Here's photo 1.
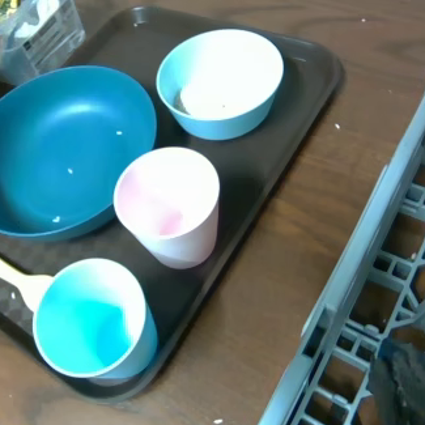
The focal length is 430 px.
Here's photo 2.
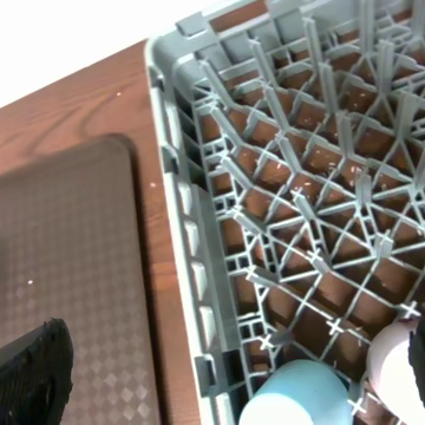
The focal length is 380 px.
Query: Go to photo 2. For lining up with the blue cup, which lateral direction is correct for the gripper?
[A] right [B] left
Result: A
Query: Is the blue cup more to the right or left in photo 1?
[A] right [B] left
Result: B
